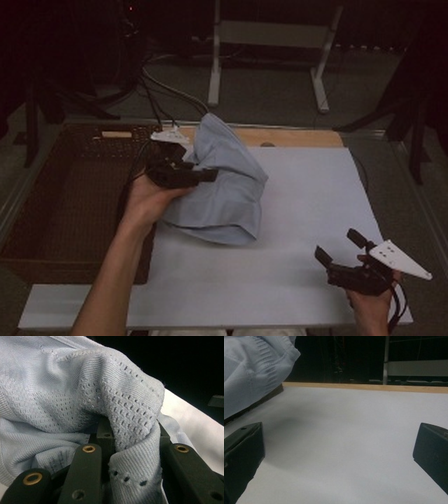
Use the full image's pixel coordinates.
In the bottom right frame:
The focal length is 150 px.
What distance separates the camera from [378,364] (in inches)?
70.89

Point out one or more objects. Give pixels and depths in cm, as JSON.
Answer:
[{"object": "garment", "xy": [230, 374], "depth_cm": 18.8}]

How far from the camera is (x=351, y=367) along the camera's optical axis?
1928 millimetres

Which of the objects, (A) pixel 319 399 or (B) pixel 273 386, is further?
(A) pixel 319 399

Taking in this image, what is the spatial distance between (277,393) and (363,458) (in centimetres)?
40.5

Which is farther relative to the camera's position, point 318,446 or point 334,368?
point 334,368

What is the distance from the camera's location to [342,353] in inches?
73.96

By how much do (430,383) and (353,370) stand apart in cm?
90.2

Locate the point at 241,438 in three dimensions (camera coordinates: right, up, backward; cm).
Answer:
(-4.4, -0.9, -6.6)

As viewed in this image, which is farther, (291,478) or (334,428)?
(334,428)

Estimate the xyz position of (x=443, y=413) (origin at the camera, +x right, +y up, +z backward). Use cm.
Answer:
(21.0, 1.2, -31.5)

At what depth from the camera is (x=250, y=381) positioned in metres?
0.192

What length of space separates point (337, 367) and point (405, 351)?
2.603 feet

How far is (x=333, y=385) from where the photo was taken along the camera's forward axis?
58.4 centimetres

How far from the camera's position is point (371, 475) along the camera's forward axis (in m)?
0.212

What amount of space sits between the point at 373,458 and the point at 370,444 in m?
0.033

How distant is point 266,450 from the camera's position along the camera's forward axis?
0.902 feet

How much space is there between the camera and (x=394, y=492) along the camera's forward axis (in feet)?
0.621
